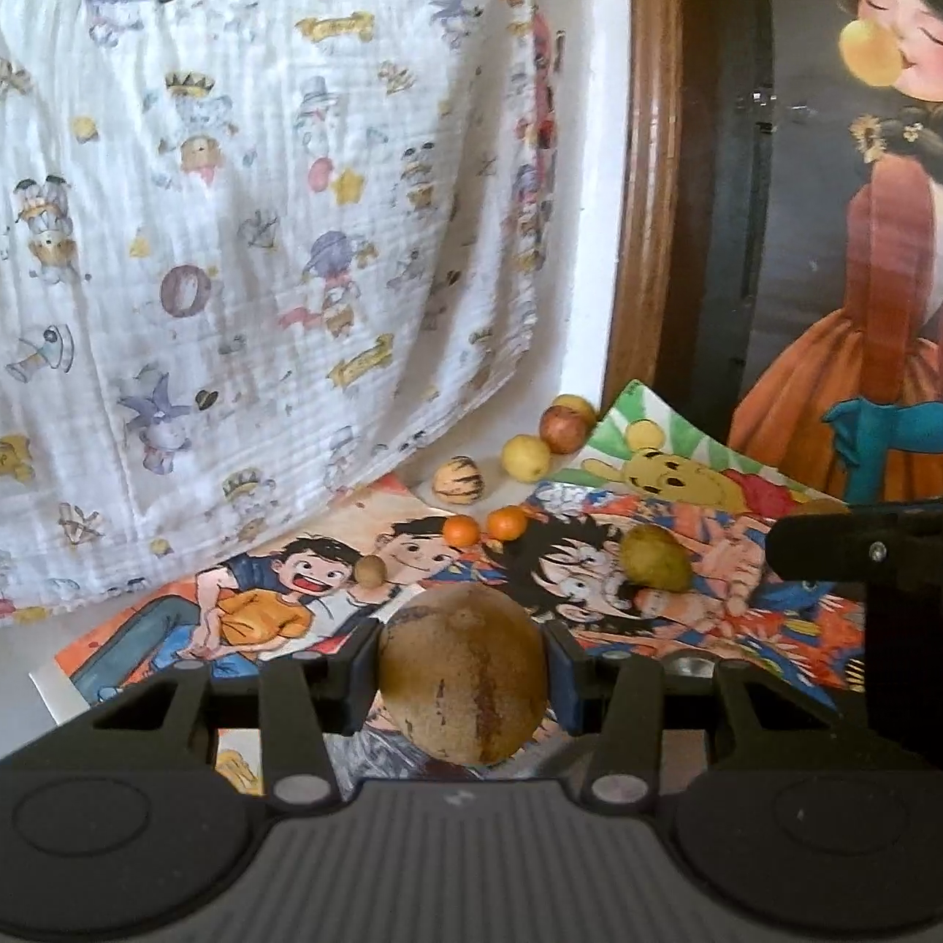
the yellow fruit @ (523, 456) physical width ... 57 millimeters
breadth of the striped round fruit @ (458, 483) ... 52 millimeters
spatial distance the striped round fruit @ (458, 483) to the large tan round fruit @ (462, 654) ... 437 millimeters
